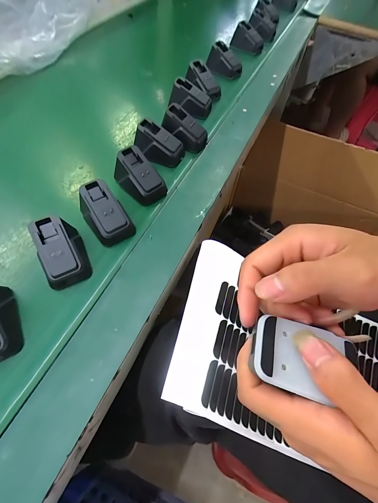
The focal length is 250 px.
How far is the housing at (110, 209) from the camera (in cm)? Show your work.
Opposite edges: (84, 184), (121, 241)
Real size ≈ 7.7 cm
Size in pixels = √((121 − 84)² + (241 − 184)²) = 68 px
Distance = focal length × real size / size in pixels = 250 × 7.7 / 68 = 28.3 cm
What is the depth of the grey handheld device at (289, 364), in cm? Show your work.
Opposite edges: (255, 326), (345, 356)
Real size ≈ 6.1 cm
Size in pixels = √((345 − 255)² + (356 − 326)²) = 95 px
Distance = focal length × real size / size in pixels = 250 × 6.1 / 95 = 16.1 cm
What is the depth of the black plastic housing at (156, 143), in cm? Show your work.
Opposite edges: (137, 126), (181, 160)
Real size ≈ 7.8 cm
Size in pixels = √((181 − 137)² + (160 − 126)²) = 56 px
Distance = focal length × real size / size in pixels = 250 × 7.8 / 56 = 34.8 cm
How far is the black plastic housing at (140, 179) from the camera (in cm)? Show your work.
Opposite edges: (118, 151), (158, 200)
Real size ≈ 7.8 cm
Size in pixels = √((158 − 118)² + (200 − 151)²) = 63 px
Distance = focal length × real size / size in pixels = 250 × 7.8 / 63 = 31.0 cm
